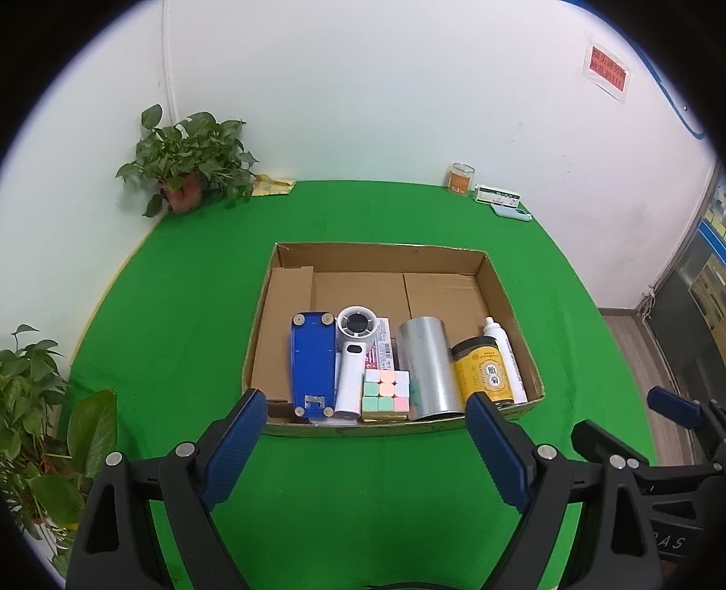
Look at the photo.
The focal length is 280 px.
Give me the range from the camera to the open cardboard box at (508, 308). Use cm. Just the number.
46.4

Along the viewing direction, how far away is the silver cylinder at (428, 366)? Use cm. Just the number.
37.0

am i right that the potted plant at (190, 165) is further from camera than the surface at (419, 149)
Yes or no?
no

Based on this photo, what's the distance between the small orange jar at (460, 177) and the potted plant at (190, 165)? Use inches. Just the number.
34.0

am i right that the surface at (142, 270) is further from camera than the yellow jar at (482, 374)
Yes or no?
yes

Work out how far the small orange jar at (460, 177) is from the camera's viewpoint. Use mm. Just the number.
848

